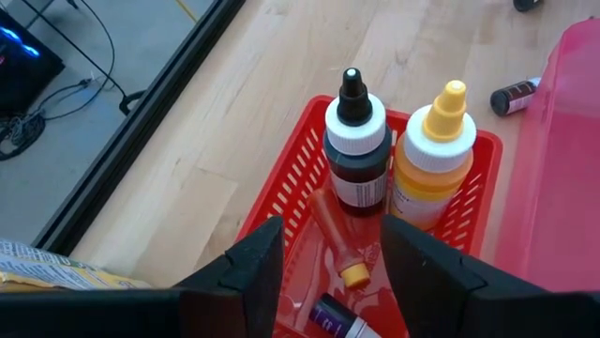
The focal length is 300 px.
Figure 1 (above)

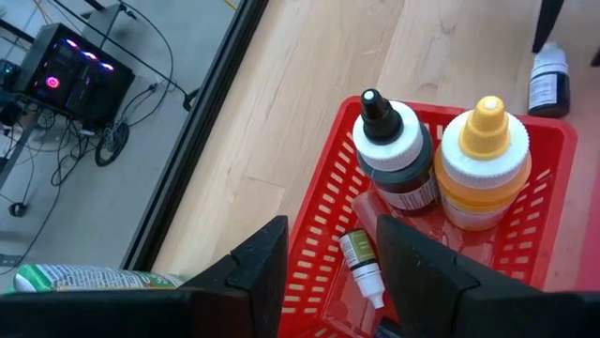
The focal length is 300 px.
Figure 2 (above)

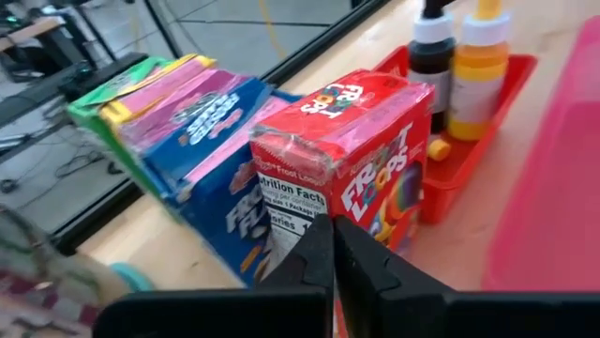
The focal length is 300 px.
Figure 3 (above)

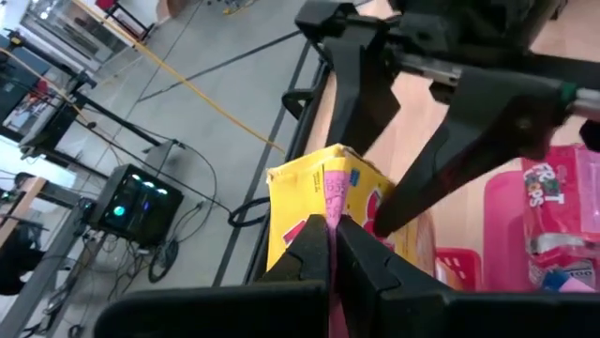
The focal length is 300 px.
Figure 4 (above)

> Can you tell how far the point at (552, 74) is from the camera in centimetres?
Maybe 11.2 cm.
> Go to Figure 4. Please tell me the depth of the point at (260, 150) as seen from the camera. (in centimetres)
Depth: 216.4 cm.
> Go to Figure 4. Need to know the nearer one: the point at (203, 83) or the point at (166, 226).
Should be the point at (166, 226).
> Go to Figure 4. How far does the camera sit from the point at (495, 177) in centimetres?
Somewhere near 31.2 cm.
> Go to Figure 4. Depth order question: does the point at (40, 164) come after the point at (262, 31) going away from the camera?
No
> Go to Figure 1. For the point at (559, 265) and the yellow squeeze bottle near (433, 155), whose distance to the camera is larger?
That's the point at (559, 265).
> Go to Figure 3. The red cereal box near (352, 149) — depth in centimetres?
Roughly 10.1 cm.
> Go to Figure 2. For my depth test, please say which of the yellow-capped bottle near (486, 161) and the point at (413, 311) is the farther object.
I'd go with the yellow-capped bottle near (486, 161).
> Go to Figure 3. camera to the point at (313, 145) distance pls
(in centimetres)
Roughly 10.3 cm from the viewpoint.
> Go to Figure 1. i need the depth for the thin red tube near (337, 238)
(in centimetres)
The depth is 19.1 cm.
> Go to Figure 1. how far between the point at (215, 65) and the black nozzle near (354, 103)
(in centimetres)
They're about 23.8 cm apart.
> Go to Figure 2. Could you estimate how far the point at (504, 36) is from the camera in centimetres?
About 20.9 cm.
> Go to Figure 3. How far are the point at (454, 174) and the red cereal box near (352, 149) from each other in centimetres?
roughly 16.5 cm
